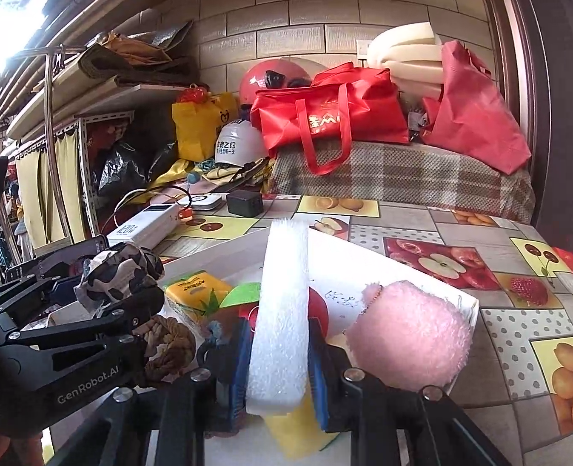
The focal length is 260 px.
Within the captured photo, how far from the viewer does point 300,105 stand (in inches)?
24.42

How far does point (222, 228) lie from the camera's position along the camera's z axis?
44.0cm

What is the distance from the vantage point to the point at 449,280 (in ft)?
0.896

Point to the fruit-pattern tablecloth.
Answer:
(535, 352)

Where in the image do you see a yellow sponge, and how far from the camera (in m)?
[194,292], 0.215 m

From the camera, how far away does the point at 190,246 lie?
377 millimetres

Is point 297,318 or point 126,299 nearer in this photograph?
point 297,318

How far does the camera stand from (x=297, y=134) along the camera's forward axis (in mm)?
622

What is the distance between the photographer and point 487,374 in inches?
5.82

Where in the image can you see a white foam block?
[280,309]

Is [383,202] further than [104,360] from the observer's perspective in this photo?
Yes

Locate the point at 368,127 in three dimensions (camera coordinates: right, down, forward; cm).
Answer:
(19.8, -25.8, 58.2)

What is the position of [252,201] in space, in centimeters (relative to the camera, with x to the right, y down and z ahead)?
(-6.2, -5.9, 47.6)

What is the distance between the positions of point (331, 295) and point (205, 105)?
80.4 centimetres

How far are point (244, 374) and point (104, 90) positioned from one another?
0.872m

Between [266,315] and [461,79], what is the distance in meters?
0.702

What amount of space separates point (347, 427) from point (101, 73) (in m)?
0.906

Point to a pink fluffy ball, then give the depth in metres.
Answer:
[407, 334], 0.123 metres

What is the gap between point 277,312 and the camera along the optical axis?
0.314 ft

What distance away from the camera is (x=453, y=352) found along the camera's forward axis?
4.20 inches

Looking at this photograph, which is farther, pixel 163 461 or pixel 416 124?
pixel 416 124
